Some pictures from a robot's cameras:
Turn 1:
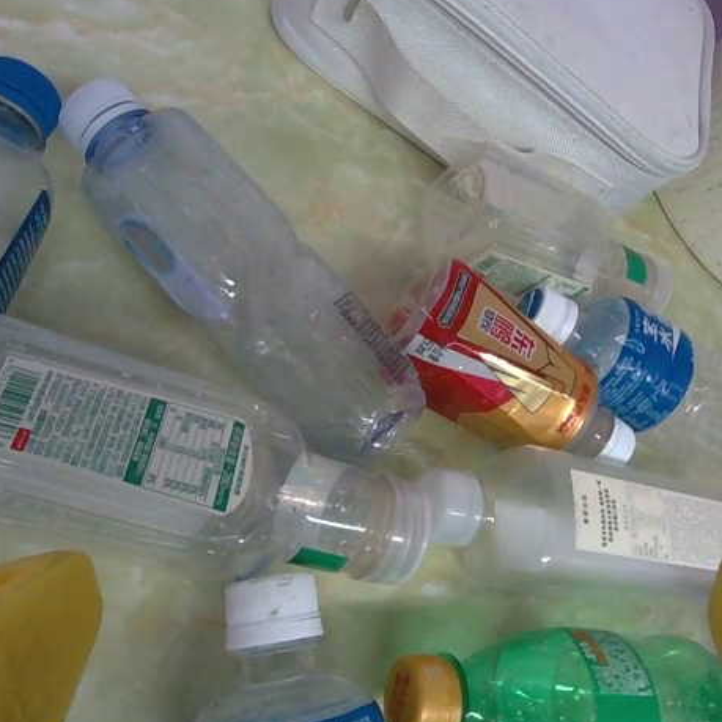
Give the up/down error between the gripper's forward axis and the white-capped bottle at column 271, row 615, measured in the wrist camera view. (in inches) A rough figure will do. 4 inches down in the wrist view.
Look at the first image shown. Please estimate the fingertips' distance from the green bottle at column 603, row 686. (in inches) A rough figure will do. About 7 inches.
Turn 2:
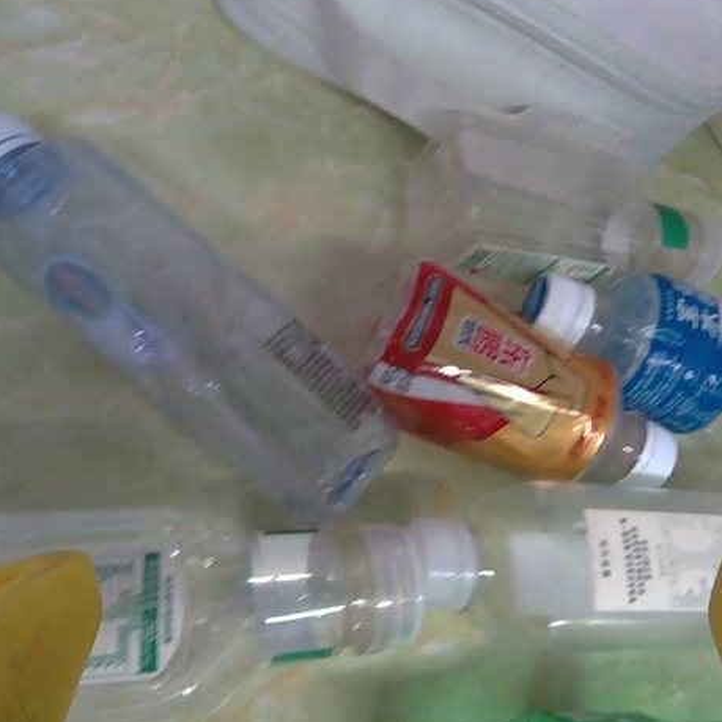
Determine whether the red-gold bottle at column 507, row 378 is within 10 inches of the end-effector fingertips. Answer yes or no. yes
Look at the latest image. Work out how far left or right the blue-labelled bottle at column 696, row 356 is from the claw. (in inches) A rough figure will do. Should be 5 inches to the right.
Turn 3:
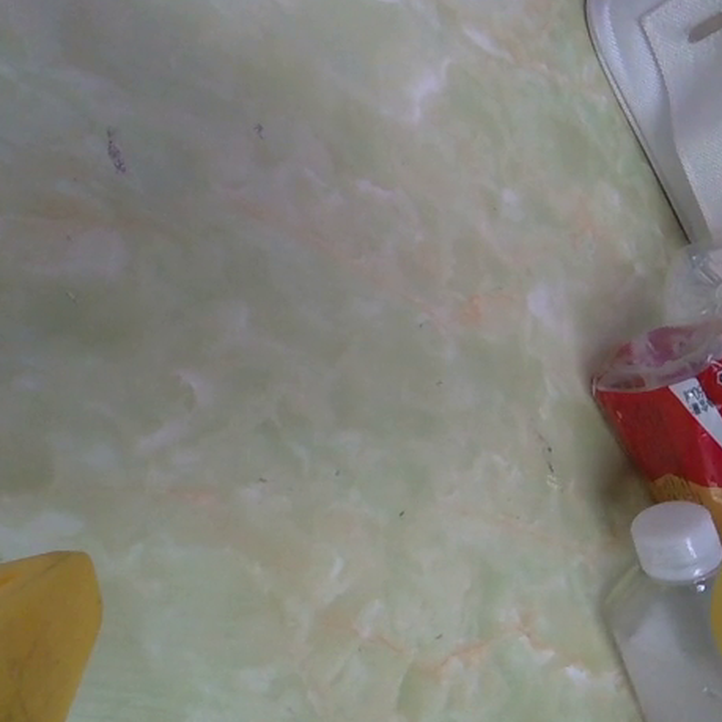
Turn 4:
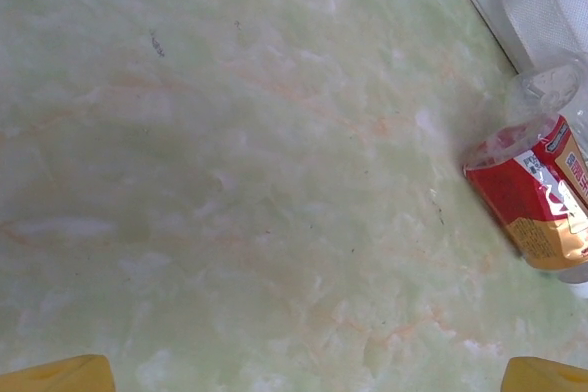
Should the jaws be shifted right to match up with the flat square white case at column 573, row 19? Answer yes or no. yes
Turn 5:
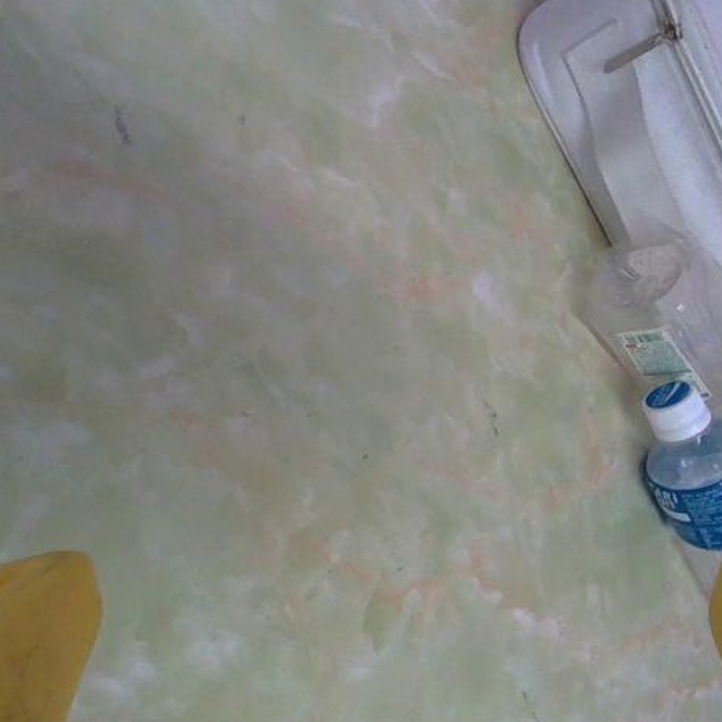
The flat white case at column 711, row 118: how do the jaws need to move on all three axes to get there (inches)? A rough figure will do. 6 inches to the right, 1 inch up and 11 inches forward to get there.
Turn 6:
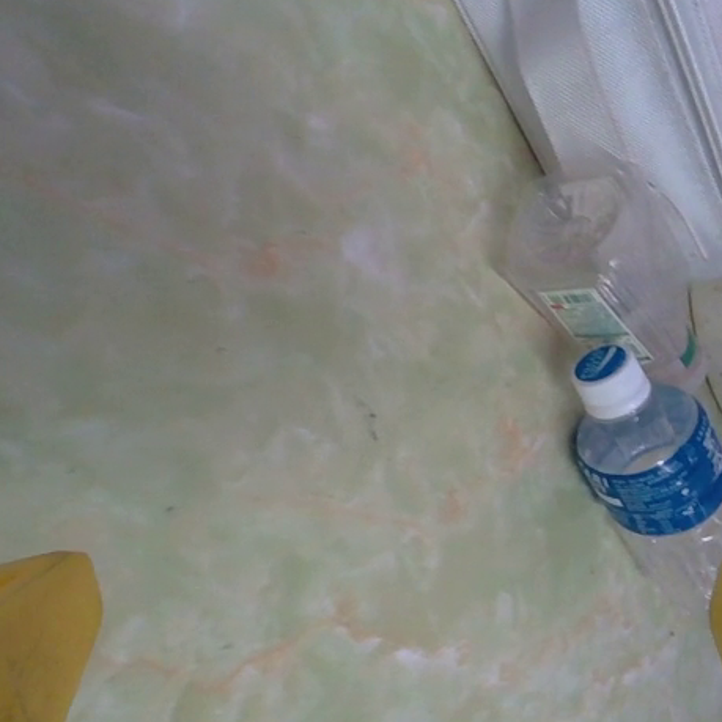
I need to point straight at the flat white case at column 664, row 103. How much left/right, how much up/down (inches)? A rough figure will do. Slide 4 inches to the right and 1 inch up.
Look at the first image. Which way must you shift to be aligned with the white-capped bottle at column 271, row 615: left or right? Easy: left.
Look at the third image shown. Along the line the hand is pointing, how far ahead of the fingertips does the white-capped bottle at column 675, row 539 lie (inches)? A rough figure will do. About 4 inches along the axis.
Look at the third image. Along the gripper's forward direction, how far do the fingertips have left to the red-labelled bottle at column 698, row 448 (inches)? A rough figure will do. About 5 inches, forward only.
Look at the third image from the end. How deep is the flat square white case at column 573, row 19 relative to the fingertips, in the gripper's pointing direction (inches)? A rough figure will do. 10 inches more.
